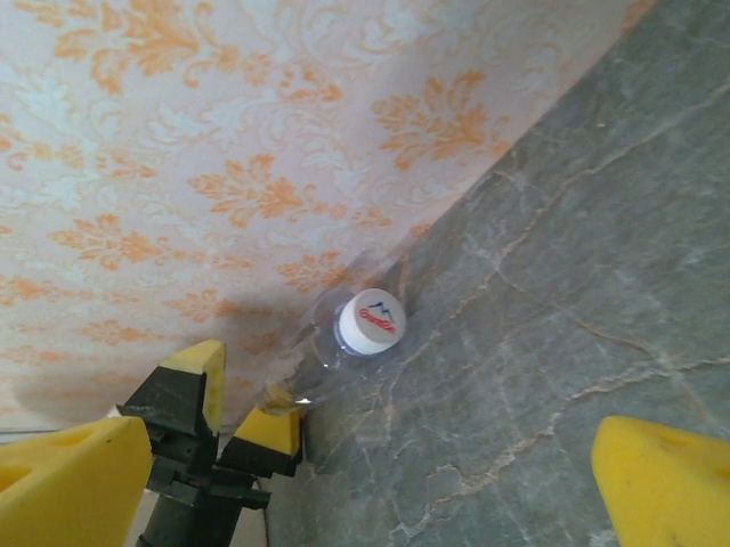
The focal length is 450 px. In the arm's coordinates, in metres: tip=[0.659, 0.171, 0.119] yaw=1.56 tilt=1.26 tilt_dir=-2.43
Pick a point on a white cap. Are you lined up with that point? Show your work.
White cap: pixel (372, 318)
Where the gripper would land if it went straight down: (650, 433)
Error right in the picture: about -0.111 m
Error up in the picture: about 0.055 m
Picture right, in the arm's axes = (cos(yaw), sin(yaw)) = (cos(1.56), sin(1.56)) = (0.011, 1.000)
Picture up, in the arm's axes = (-sin(yaw), cos(yaw)) = (-1.000, 0.011)
Move = error right * picture right + error up * picture up = -0.111 * (0.011, 1.000) + 0.055 * (-1.000, 0.011) = (-0.056, -0.110) m
Target = tip + move = (0.659, 0.171) + (-0.056, -0.110) = (0.603, 0.061) m
Distance to move = sqrt((-0.056)^2 + (-0.110)^2) = 0.123 m
Lined up (within 0.02 m)? 0.123 >= 0.02, so no
